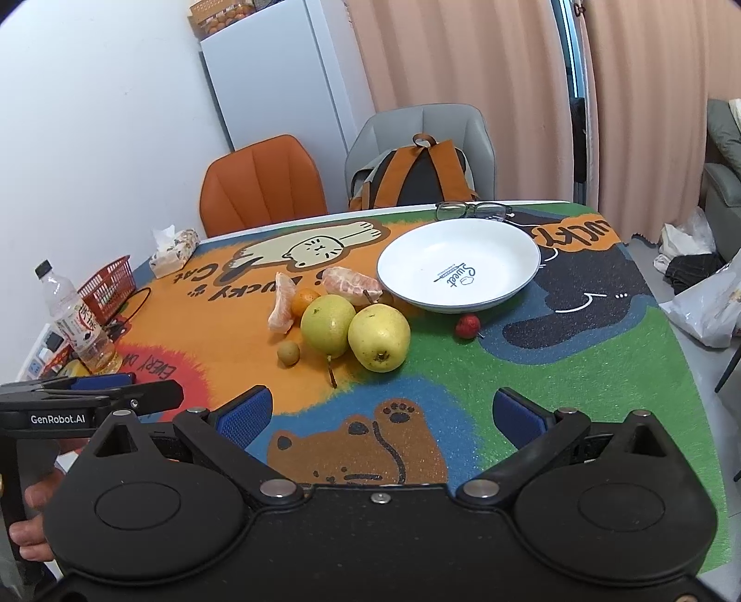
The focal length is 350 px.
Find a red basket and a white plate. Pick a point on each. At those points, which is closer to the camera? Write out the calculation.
Red basket: pixel (106, 291), depth ~ 61.0 cm
White plate: pixel (467, 264), depth ~ 45.7 cm
Comparison: 45.7 < 61.0
Answer: white plate
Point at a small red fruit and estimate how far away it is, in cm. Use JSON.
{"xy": [467, 329], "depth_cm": 34.6}
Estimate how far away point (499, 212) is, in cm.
56.3
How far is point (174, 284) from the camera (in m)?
0.662
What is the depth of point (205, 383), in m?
0.390
